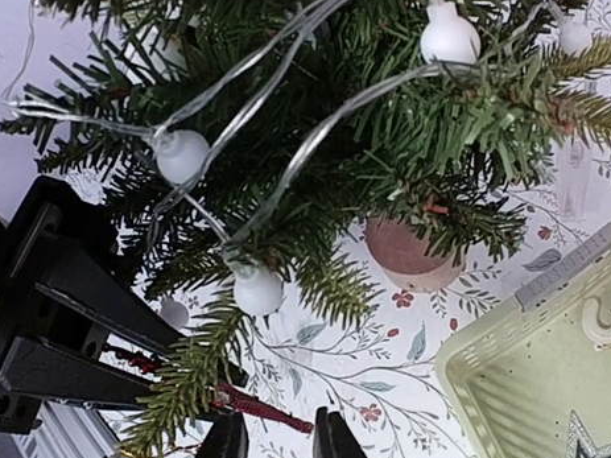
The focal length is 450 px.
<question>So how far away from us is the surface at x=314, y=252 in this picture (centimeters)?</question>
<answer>About 16.2cm</answer>
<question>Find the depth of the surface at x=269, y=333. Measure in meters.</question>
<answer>About 0.398m</answer>
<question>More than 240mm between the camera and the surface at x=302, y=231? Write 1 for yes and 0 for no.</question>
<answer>0</answer>
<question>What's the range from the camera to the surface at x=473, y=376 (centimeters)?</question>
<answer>About 31.2cm</answer>
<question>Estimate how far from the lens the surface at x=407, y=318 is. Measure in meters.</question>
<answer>About 0.355m</answer>
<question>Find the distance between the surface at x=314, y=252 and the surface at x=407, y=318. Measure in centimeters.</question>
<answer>About 21.8cm</answer>
